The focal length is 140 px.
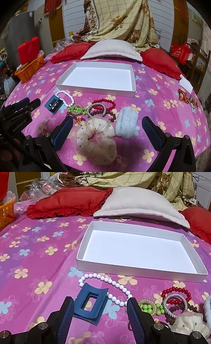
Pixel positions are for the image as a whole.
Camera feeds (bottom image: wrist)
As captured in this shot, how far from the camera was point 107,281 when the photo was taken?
0.281 metres

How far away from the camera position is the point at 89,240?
1.330ft

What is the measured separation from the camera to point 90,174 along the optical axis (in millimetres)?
932

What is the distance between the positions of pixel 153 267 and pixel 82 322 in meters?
0.215

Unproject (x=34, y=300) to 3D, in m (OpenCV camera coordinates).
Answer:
(-0.139, 0.082, 0.231)

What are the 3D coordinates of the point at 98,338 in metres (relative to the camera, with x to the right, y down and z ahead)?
(-0.011, 0.127, 0.188)

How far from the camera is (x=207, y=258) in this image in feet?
1.256

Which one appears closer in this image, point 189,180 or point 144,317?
point 144,317

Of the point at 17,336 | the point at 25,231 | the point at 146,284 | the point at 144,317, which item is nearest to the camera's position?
the point at 17,336

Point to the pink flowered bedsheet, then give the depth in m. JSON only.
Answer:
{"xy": [3, 279], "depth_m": 0.266}

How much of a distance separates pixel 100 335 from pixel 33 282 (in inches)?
7.23

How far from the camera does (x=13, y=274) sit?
28.0cm

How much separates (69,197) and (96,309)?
534 millimetres

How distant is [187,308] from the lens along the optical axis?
0.769 feet

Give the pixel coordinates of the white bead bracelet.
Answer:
[112, 287]

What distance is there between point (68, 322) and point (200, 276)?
330 millimetres

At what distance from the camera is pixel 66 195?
574 mm

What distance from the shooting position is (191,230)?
1.739 ft

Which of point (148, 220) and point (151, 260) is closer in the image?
point (151, 260)
